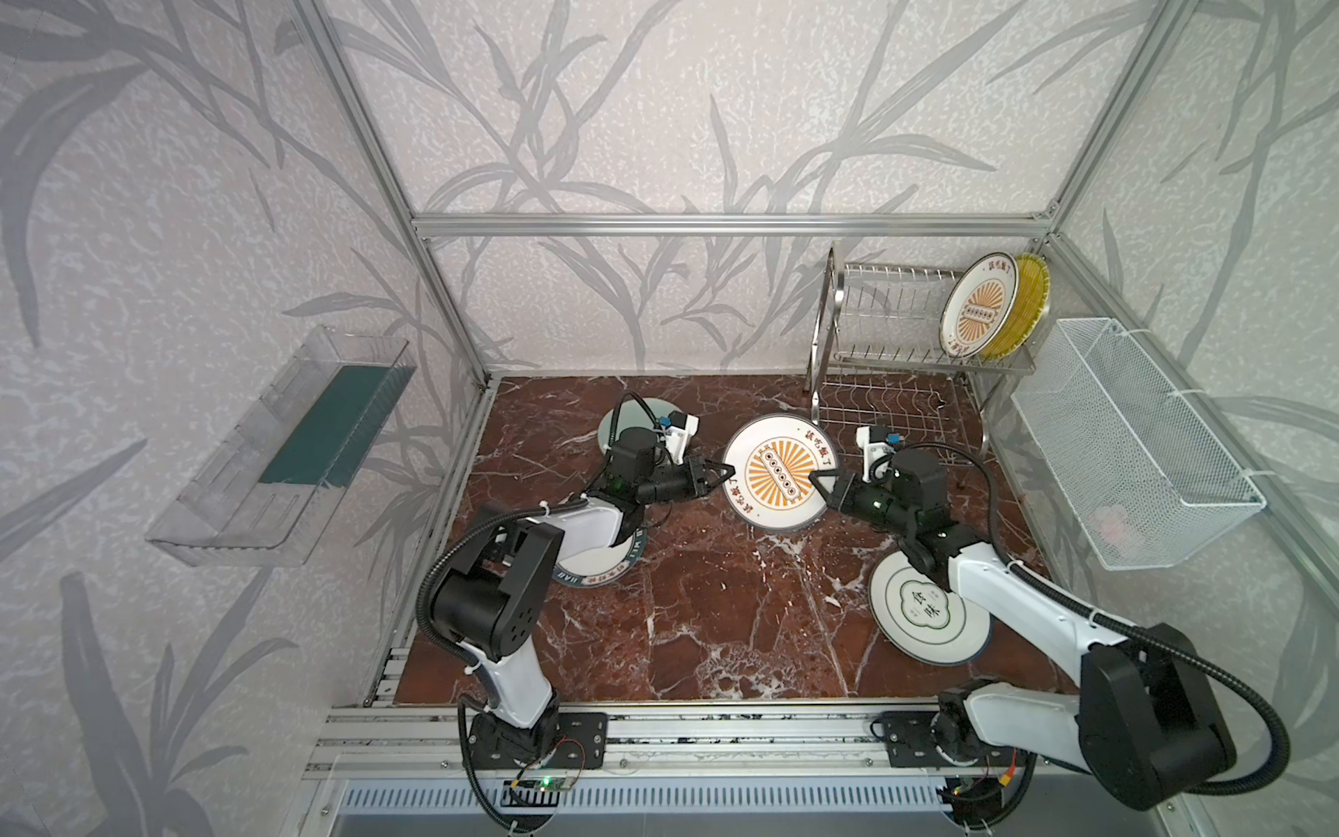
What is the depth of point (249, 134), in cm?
64.8
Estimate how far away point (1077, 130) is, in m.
0.862
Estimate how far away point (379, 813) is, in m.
0.705
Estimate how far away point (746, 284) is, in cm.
110.2
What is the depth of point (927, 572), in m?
0.654
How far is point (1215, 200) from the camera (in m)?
0.686
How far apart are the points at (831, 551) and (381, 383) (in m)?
0.786
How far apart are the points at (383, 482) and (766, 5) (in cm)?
98.8
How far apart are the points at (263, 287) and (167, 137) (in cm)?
17.9
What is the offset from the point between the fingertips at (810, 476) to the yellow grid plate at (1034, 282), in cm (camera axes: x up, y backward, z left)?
31.0, 4.7, -34.2
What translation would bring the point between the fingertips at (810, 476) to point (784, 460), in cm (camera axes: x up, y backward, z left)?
2.5, -1.5, 4.1
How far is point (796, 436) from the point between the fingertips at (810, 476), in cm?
7.2
